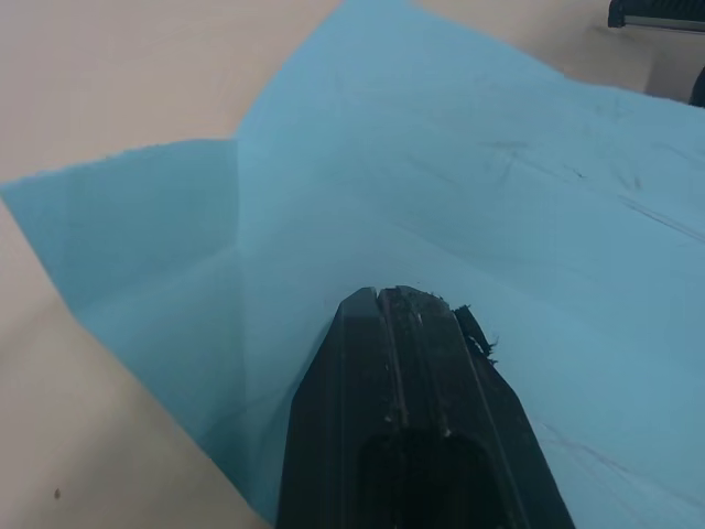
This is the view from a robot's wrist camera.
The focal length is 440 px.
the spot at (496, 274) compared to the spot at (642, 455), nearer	The spot at (642, 455).
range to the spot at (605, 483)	8 cm.
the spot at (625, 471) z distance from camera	8 cm.
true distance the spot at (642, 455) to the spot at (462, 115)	10 cm.
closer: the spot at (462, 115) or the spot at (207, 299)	The spot at (207, 299).
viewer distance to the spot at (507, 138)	13 cm.
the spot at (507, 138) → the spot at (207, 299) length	9 cm.
